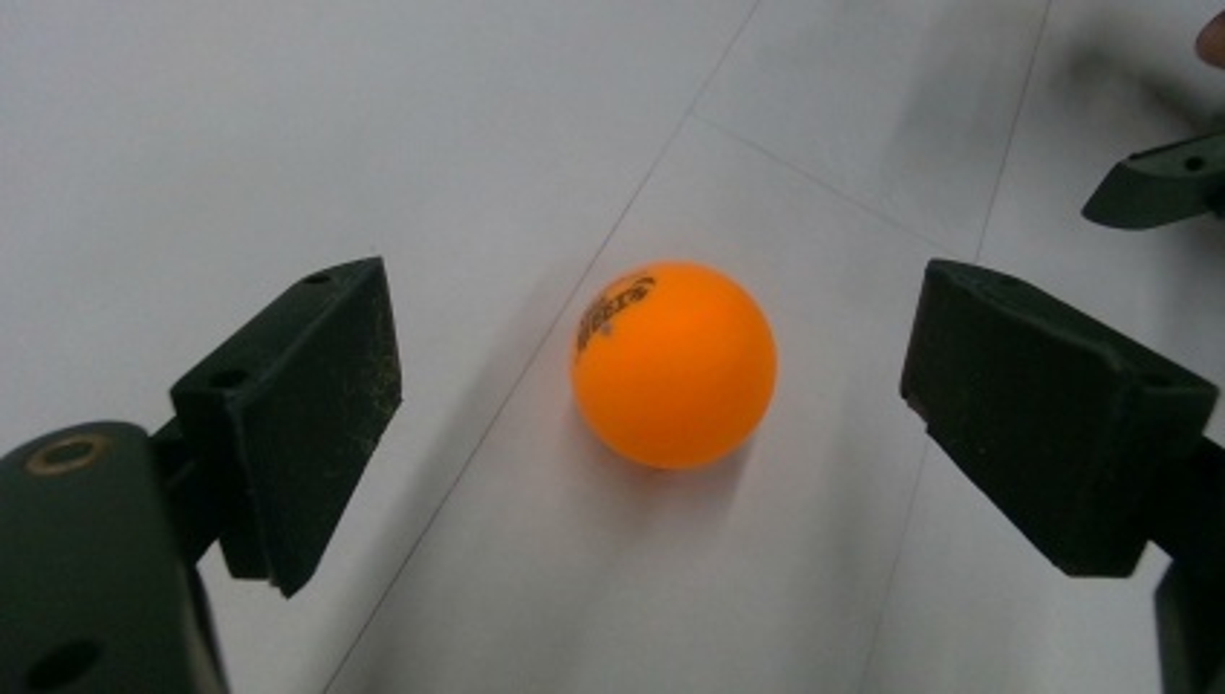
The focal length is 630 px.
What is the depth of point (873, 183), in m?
0.182
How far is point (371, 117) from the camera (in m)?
0.159
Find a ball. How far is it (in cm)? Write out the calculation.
Location: (674, 362)
Endpoints: (673, 261), (673, 467)
Apparent span = 467 - 261 = 206 px
Actual span ≈ 3.7 cm
Distance = focal length * actual span / apparent span = 630 * 3.7 / 206 = 11.3 cm
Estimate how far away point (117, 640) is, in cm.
4.3
